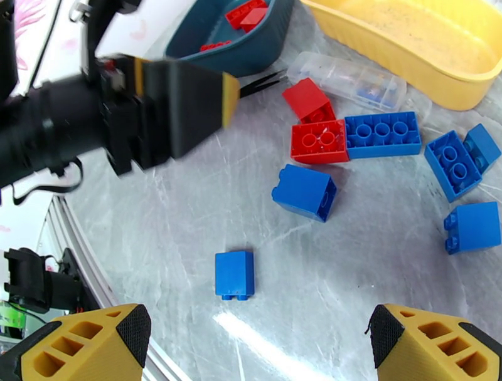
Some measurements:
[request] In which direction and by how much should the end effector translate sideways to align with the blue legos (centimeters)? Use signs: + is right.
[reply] +3.3
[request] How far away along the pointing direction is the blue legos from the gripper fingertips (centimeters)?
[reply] 11.8
